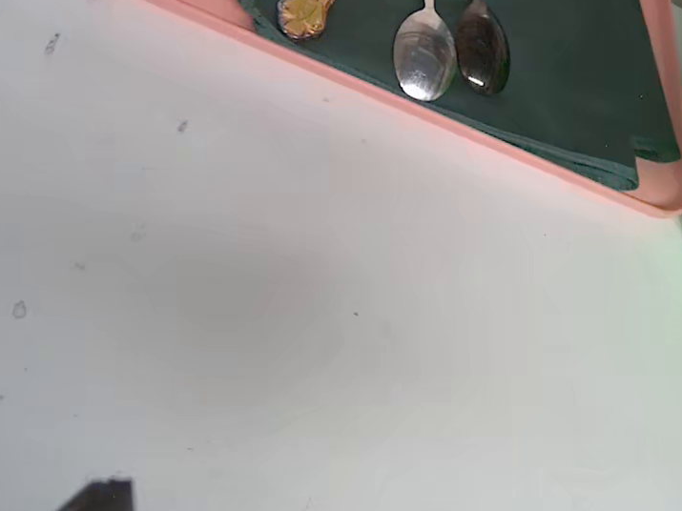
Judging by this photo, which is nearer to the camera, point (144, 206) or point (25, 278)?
point (25, 278)

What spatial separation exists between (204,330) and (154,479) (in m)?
0.050

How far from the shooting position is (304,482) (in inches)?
10.39

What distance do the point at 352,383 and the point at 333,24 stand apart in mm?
174

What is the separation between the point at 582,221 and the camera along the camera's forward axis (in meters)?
0.354

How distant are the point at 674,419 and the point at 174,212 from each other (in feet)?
0.869

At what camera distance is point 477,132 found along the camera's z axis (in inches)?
13.32

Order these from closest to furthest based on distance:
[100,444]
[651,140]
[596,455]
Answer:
[100,444] → [596,455] → [651,140]

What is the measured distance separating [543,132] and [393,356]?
15.7cm

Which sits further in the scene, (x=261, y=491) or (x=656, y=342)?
(x=656, y=342)

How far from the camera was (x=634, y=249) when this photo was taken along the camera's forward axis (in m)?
0.362

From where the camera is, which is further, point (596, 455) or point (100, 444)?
point (596, 455)

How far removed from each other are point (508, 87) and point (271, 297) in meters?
0.186

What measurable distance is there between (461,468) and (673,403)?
5.25 inches

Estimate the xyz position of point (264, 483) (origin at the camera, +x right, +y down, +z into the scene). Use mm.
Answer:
(-25, 76, 259)

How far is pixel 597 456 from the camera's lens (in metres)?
0.307

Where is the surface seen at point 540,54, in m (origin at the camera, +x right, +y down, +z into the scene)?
(0.126, -0.118, 0.378)

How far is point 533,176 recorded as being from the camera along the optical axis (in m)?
0.354

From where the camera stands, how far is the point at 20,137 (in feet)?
0.896

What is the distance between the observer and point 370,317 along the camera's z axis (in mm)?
294

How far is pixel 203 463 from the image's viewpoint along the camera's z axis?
255 mm

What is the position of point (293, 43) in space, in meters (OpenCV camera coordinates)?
(-0.023, -0.101, 0.320)

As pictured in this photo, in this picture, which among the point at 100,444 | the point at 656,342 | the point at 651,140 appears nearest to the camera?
the point at 100,444
